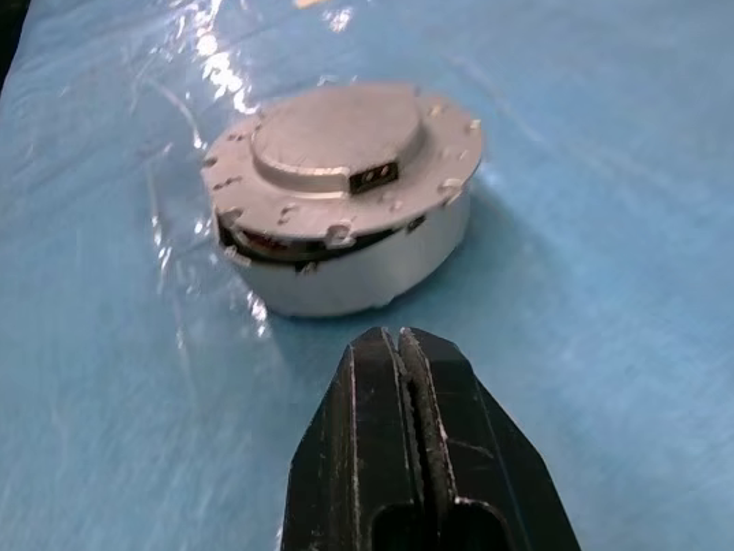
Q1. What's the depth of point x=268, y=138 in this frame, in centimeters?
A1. About 17.4 centimeters

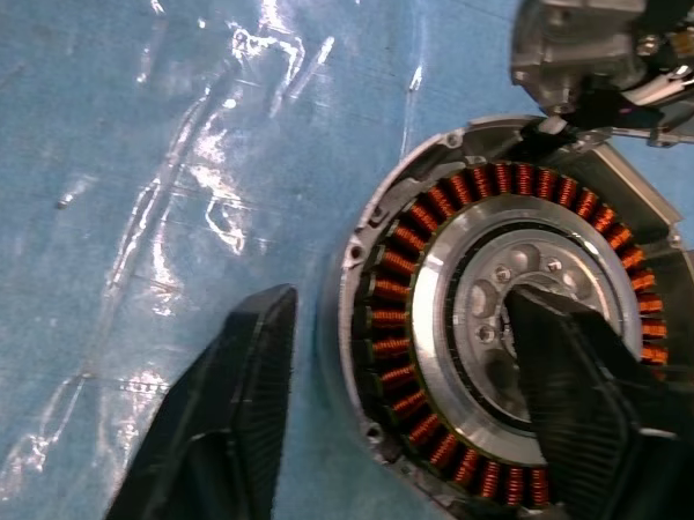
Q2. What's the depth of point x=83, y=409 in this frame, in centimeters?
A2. About 9.5 centimeters

